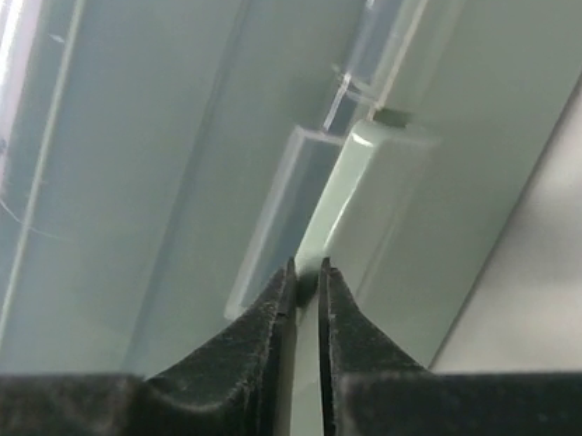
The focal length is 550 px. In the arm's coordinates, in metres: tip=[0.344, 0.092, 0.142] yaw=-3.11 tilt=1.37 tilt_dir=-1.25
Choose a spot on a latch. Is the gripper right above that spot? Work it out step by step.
Latch: at (351, 182)
Spot straight below the gripper: (575, 316)
Gap right in the picture ≈ -0.005 m
Gap up in the picture ≈ 0.033 m
Picture right, in the arm's axes = (cos(yaw), sin(yaw)) = (cos(-3.11), sin(-3.11)) = (-1.000, -0.032)
Picture up, in the arm's axes = (-sin(yaw), cos(yaw)) = (0.032, -1.000)
Move = gap right × picture right + gap up × picture up = -0.005 × (-1.000, -0.032) + 0.033 × (0.032, -1.000) = (0.006, -0.033) m
New position = tip + move = (0.344, 0.092) + (0.006, -0.033) = (0.350, 0.059) m
Distance to move = √(0.006² + (-0.033)²) = 0.034 m
Lined up (within 0.02 m)? 0.034 ≥ 0.02, so no
